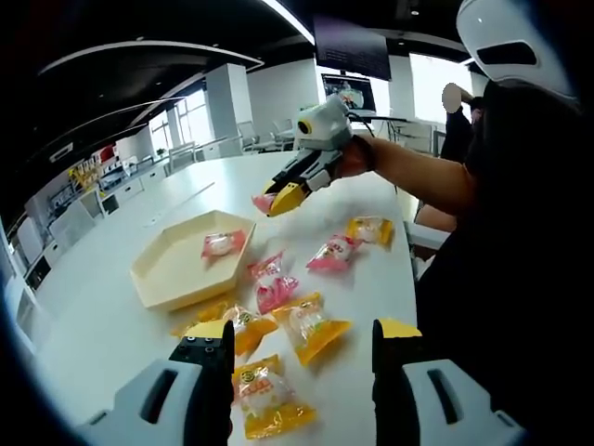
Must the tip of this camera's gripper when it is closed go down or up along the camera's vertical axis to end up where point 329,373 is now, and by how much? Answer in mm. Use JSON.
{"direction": "down", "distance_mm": 66}

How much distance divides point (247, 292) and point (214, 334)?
5.22 inches

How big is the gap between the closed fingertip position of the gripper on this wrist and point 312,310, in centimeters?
4.4

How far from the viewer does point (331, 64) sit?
68.3 centimetres

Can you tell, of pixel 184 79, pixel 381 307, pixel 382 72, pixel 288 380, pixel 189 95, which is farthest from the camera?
pixel 189 95

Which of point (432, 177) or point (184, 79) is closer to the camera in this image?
point (432, 177)

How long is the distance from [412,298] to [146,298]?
0.31 metres

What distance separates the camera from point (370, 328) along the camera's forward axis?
156 mm

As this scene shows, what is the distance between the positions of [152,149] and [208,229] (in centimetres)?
681.1

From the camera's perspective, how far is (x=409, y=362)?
58 millimetres

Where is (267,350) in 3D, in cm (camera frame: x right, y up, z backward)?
(-3.2, -10.9, -14.8)

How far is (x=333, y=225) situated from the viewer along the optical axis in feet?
1.02

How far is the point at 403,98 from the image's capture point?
10.240ft

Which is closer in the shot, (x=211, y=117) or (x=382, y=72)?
(x=382, y=72)

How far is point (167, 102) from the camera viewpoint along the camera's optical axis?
4037 millimetres

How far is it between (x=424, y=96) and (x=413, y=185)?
175.40 inches

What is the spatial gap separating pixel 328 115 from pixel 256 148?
130.89 inches

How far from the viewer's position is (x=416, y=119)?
3250 mm

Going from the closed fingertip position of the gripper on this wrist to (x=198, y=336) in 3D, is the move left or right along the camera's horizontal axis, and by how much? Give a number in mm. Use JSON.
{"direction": "left", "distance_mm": 49}

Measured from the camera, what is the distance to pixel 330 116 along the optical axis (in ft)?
0.80

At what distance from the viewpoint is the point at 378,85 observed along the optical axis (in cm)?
317.4

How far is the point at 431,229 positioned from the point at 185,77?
549.1cm

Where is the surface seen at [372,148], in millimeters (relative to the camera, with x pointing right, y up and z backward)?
(119, 136, -305)

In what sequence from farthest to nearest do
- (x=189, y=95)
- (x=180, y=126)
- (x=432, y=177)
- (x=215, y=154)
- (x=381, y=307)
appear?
(x=180, y=126), (x=189, y=95), (x=215, y=154), (x=432, y=177), (x=381, y=307)

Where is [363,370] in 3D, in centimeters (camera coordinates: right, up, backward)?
(4.8, -11.5, -12.3)

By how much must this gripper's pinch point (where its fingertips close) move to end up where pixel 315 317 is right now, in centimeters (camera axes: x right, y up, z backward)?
(1.2, -2.5, -3.0)

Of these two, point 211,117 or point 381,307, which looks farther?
point 211,117
